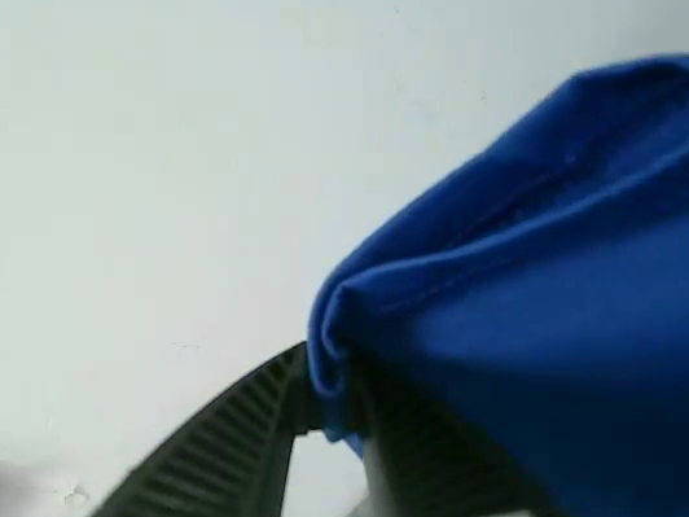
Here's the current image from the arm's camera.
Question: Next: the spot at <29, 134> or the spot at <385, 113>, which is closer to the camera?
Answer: Of the spot at <29, 134> and the spot at <385, 113>, nearest the camera position is the spot at <385, 113>.

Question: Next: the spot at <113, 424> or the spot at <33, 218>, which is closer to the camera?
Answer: Of the spot at <113, 424> and the spot at <33, 218>, nearest the camera position is the spot at <33, 218>.

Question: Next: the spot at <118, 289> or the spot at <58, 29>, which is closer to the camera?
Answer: Of the spot at <118, 289> and the spot at <58, 29>, nearest the camera position is the spot at <58, 29>.

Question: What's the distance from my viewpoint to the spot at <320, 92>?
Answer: The distance between the lens and the spot at <320, 92> is 25.6 cm.

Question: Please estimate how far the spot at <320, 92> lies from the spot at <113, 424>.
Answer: The real-world distance between the spot at <320, 92> and the spot at <113, 424> is approximately 24.6 cm.

